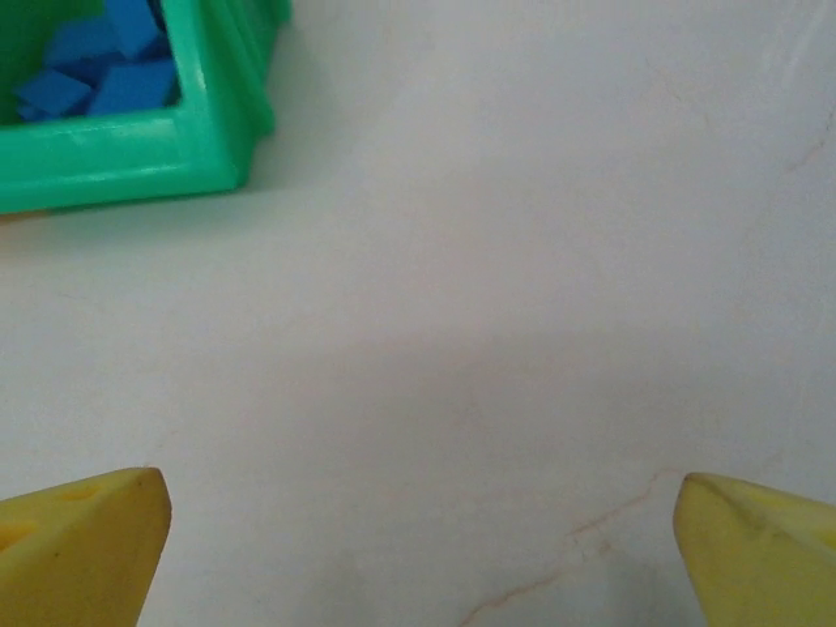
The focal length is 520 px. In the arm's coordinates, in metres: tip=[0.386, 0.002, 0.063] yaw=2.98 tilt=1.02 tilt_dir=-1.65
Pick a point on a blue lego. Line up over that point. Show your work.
Blue lego: pixel (140, 38)
Going straight down, the gripper lands at: (446, 536)
Error right in the image ≈ -0.118 m
Error up in the image ≈ 0.183 m
Image right, in the arm's axes = (cos(yaw), sin(yaw)) = (cos(2.98), sin(2.98)) = (-0.987, 0.161)
Image up, in the arm's axes = (-sin(yaw), cos(yaw)) = (-0.161, -0.987)
Move = error right × image right + error up × image up = -0.118 × (-0.987, 0.161) + 0.183 × (-0.161, -0.987) = (0.087, -0.200) m
Goal = tip + move = (0.386, 0.002) + (0.087, -0.200) = (0.473, -0.198) m
Distance to move = √(0.087² + (-0.200)²) = 0.218 m
Lined up before moving (within 0.02 m)? 0.218 ≥ 0.02, so no
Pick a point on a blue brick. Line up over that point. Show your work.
Blue brick: pixel (50, 90)
Going straight down, the gripper lands at: (446, 536)
Error right in the image ≈ -0.161 m
Error up in the image ≈ 0.169 m
Image right, in the arm's axes = (cos(yaw), sin(yaw)) = (cos(2.98), sin(2.98)) = (-0.987, 0.161)
Image up, in the arm's axes = (-sin(yaw), cos(yaw)) = (-0.161, -0.987)
Move = error right × image right + error up × image up = -0.161 × (-0.987, 0.161) + 0.169 × (-0.161, -0.987) = (0.132, -0.193) m
Goal = tip + move = (0.386, 0.002) + (0.132, -0.193) = (0.518, -0.191) m
Distance to move = √(0.132² + (-0.193)²) = 0.234 m
Lined up before moving (within 0.02 m)? 0.234 ≥ 0.02, so no
